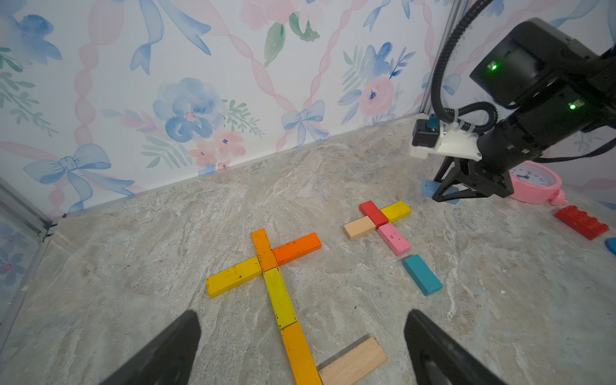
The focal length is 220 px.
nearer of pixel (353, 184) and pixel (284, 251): pixel (284, 251)
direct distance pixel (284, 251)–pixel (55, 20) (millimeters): 525
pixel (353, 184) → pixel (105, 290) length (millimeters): 527
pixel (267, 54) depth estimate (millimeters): 515
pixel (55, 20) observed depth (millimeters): 355
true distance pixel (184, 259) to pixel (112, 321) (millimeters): 126
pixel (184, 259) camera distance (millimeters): 407
